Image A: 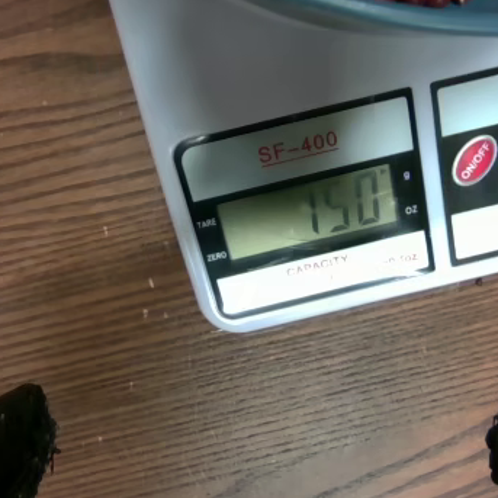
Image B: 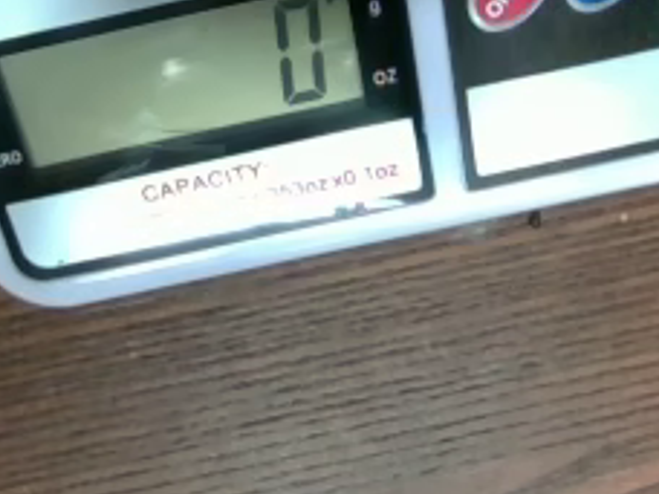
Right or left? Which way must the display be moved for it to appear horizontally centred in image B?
right

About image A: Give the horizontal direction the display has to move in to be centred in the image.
left

